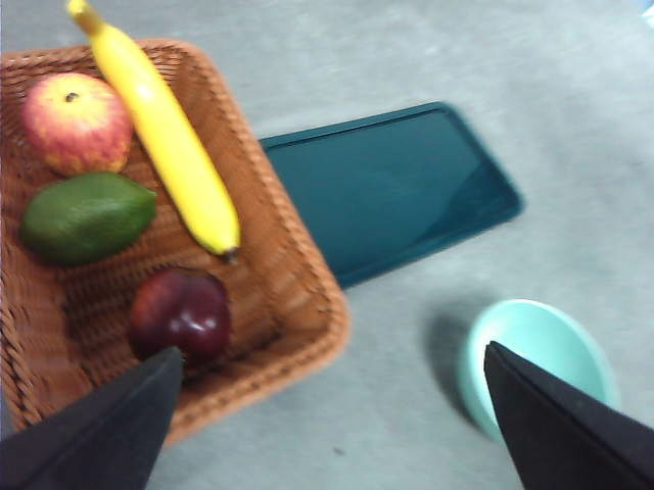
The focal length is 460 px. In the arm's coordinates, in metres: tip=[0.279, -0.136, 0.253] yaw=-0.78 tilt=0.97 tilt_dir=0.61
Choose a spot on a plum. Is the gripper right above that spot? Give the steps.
Plum: at (181, 312)
Spot straight below the gripper: (251, 476)
Offset right in the picture ≈ -0.057 m
Offset up in the picture ≈ 0.080 m
Picture right, in the arm's axes = (cos(yaw), sin(yaw)) = (cos(-0.78), sin(-0.78)) = (0.711, -0.703)
Picture up, in the arm's axes = (-sin(yaw), cos(yaw)) = (0.703, 0.711)
Move = offset right * picture right + offset up * picture up = -0.057 * (0.711, -0.703) + 0.080 * (0.703, 0.711) = (0.016, 0.097) m
Goal = tip + move = (0.279, -0.136) + (0.016, 0.097) = (0.295, -0.039) m
Length of the move = sqrt(0.016^2 + 0.097^2) = 0.098 m
Lined up (within 0.02 m)? 0.098 >= 0.02, so no
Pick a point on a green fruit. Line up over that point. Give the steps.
Green fruit: at (87, 215)
Spot straight below the gripper: (251, 476)
Offset right in the picture ≈ -0.125 m
Offset up in the picture ≈ 0.141 m
Picture right, in the arm's axes = (cos(yaw), sin(yaw)) = (cos(-0.78), sin(-0.78)) = (0.711, -0.703)
Picture up, in the arm's axes = (-sin(yaw), cos(yaw)) = (0.703, 0.711)
Move = offset right * picture right + offset up * picture up = -0.125 * (0.711, -0.703) + 0.141 * (0.703, 0.711) = (0.010, 0.188) m
Goal = tip + move = (0.279, -0.136) + (0.010, 0.188) = (0.289, 0.052) m
Length of the move = sqrt(0.010^2 + 0.188^2) = 0.188 m
Lined up before moving (within 0.02 m)? 0.188 >= 0.02, so no
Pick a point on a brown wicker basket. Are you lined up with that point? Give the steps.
Brown wicker basket: at (295, 276)
Spot straight below the gripper: (251, 476)
Offset right in the picture ≈ 0.015 m
Offset up in the picture ≈ 0.123 m
Picture right, in the arm's axes = (cos(yaw), sin(yaw)) = (cos(-0.78), sin(-0.78)) = (0.711, -0.703)
Picture up, in the arm's axes = (-sin(yaw), cos(yaw)) = (0.703, 0.711)
Move = offset right * picture right + offset up * picture up = 0.015 * (0.711, -0.703) + 0.123 * (0.703, 0.711) = (0.097, 0.077) m
Goal = tip + move = (0.279, -0.136) + (0.097, 0.077) = (0.376, -0.059) m
Length of the move = sqrt(0.097^2 + 0.077^2) = 0.124 m
Lined up (within 0.02 m)? 0.124 >= 0.02, so no
